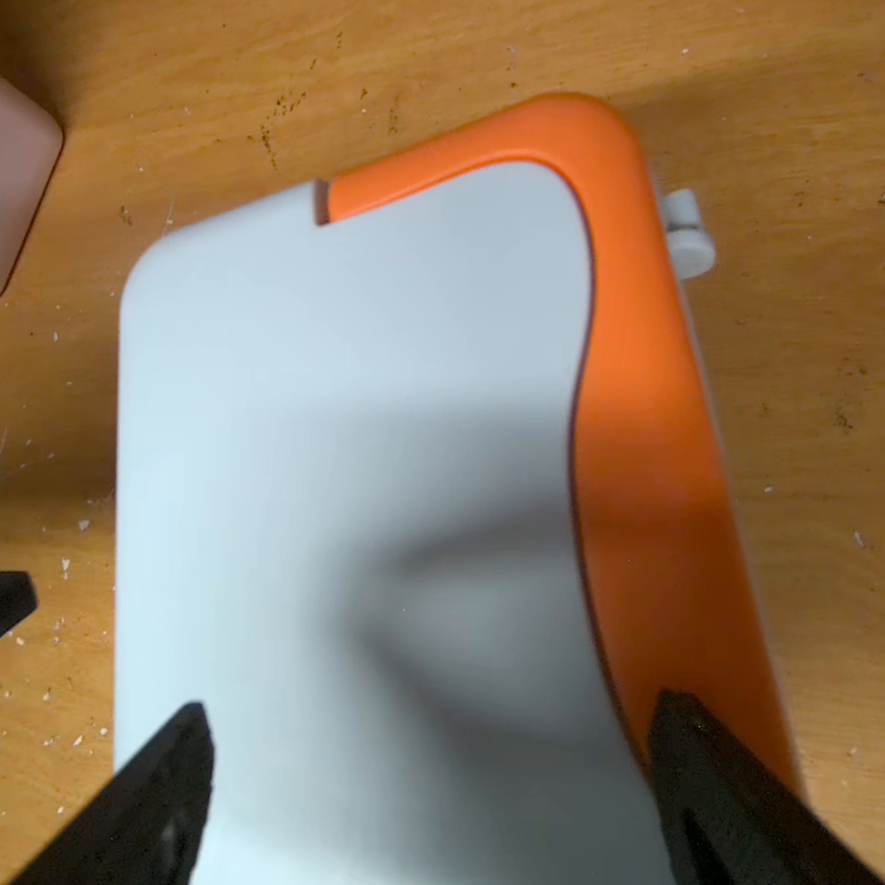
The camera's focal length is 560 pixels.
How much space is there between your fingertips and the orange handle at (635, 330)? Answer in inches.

3.1 in

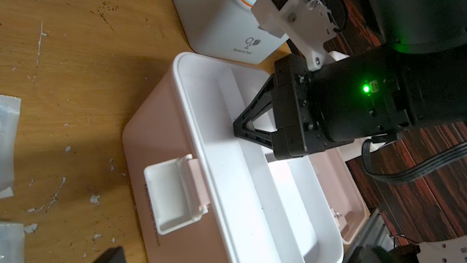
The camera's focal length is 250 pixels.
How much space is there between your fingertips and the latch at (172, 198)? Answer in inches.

3.5 in

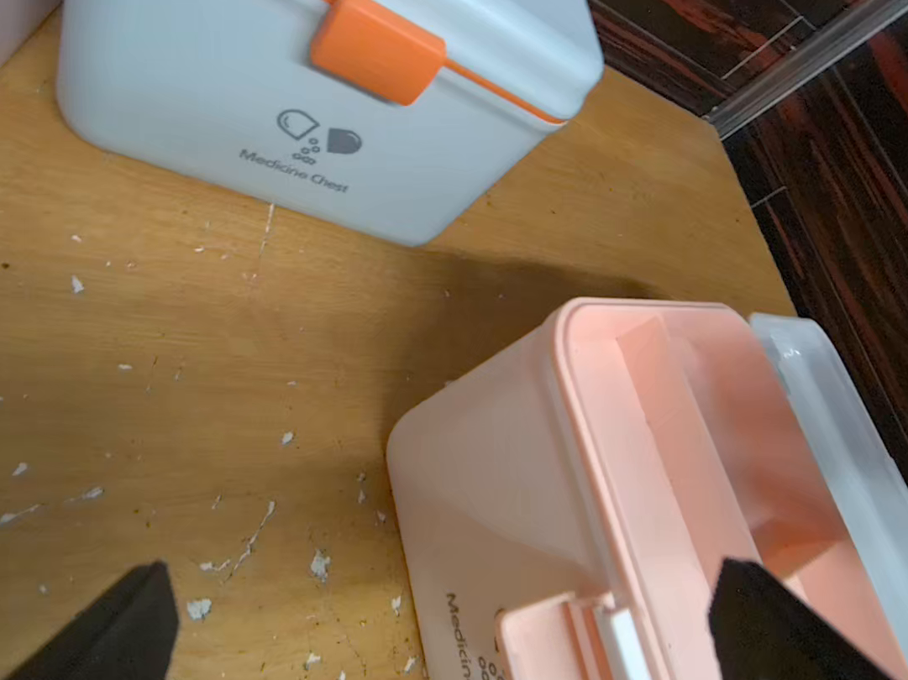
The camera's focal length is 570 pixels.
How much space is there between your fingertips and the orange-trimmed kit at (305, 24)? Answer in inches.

7.4 in

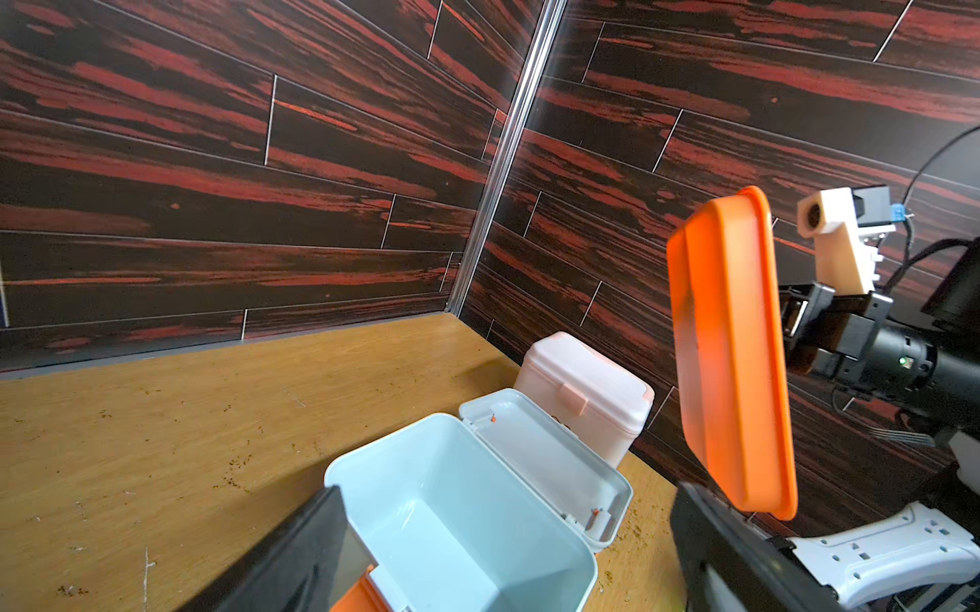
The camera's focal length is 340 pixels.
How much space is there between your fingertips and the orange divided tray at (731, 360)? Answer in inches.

8.1 in

